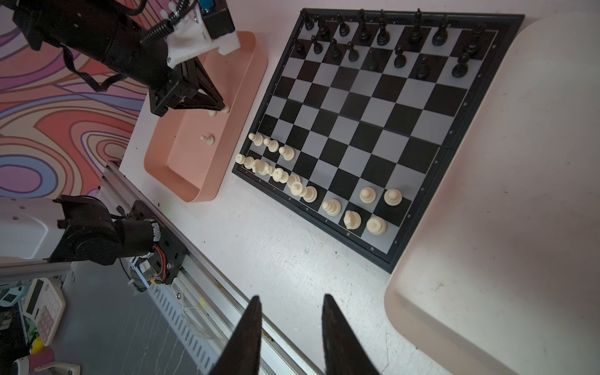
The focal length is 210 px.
(1) tcp to the white tray at (519, 194) along the approach axis, how far
Solution: around 3.8 inches
(2) Please say if the white tray at (519, 194) is on the left or right of the tool.
Solution: right
